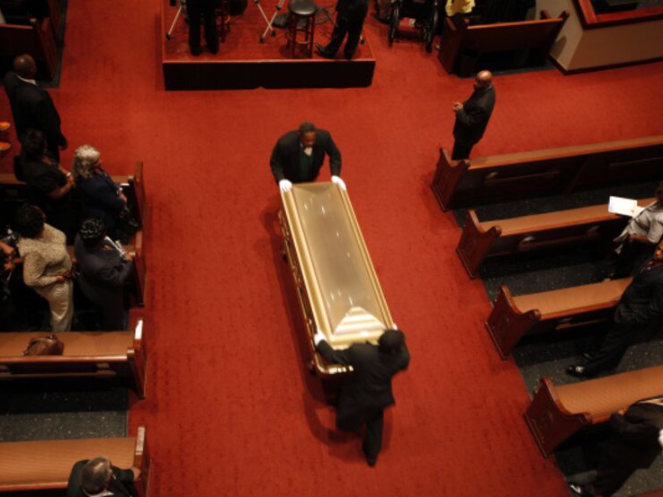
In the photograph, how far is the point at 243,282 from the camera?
475 cm

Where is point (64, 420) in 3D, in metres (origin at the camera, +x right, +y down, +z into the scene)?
(-1.71, 1.10, 3.92)

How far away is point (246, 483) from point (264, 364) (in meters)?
0.83

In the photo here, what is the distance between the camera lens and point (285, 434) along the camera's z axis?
13.3ft

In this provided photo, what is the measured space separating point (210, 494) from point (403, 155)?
3470mm

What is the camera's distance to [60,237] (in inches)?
146

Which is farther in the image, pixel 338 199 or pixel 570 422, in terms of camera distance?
pixel 338 199

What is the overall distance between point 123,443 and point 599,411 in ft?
9.72

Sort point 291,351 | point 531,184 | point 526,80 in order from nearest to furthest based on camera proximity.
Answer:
1. point 291,351
2. point 531,184
3. point 526,80

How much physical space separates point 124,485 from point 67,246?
1.89 meters

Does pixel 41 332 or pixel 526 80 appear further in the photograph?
pixel 526 80

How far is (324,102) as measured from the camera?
244 inches

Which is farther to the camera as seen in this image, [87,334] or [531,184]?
[531,184]

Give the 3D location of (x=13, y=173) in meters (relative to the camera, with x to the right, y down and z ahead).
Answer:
(-2.65, -0.63, 5.11)

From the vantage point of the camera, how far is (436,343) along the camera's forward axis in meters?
4.62

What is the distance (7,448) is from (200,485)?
1.12 metres

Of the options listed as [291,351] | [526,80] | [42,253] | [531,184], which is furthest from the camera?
[526,80]

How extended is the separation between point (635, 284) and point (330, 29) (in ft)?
13.6

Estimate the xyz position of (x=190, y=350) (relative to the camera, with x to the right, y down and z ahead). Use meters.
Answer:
(-1.00, 0.72, 4.34)

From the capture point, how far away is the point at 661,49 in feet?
23.4

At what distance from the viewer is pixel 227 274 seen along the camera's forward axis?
15.7 feet

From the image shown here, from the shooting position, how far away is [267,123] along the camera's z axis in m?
5.89

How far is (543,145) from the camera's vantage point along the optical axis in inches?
242
